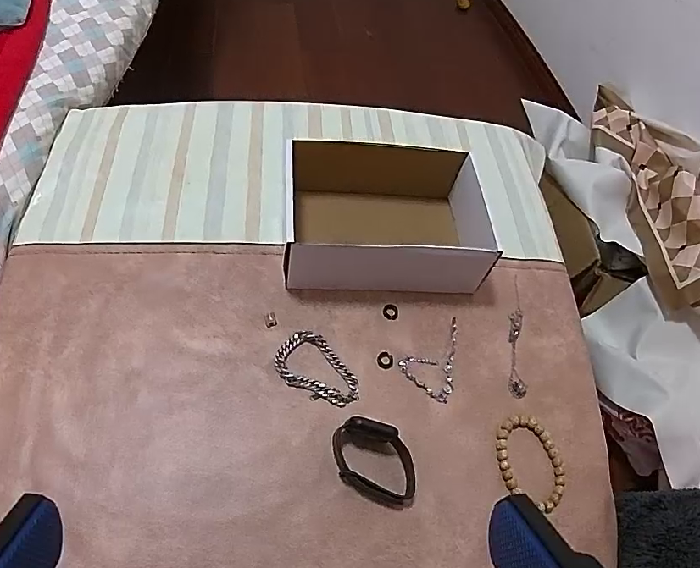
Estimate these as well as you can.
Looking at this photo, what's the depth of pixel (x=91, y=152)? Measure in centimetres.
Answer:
About 51.5 centimetres
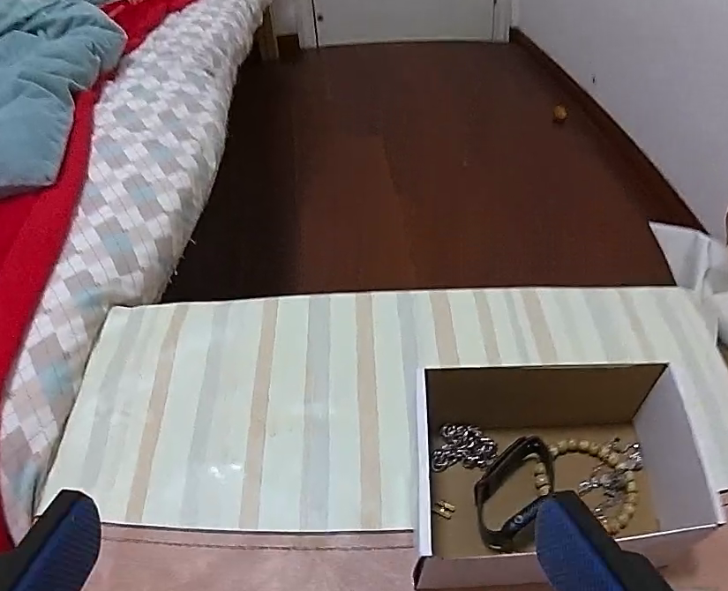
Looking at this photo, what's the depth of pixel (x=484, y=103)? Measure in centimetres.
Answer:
About 174.4 centimetres
